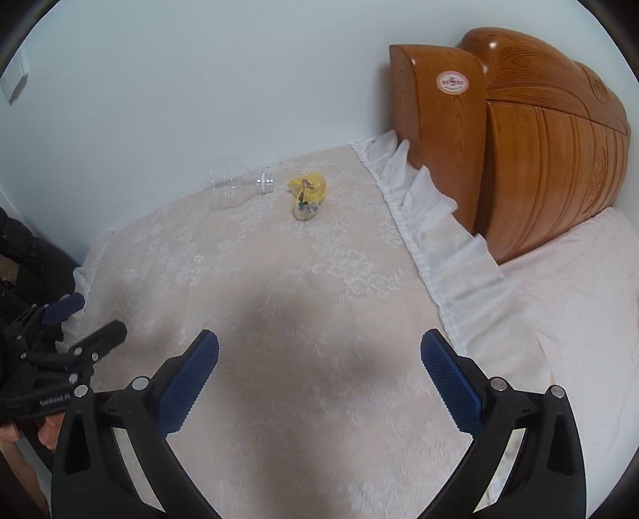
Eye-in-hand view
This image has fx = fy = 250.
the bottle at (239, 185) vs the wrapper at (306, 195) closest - the wrapper
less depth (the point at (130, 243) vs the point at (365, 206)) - the point at (365, 206)
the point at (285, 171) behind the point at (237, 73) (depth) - 4.8 inches
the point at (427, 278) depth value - 9.3 inches
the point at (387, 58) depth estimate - 11.2 inches
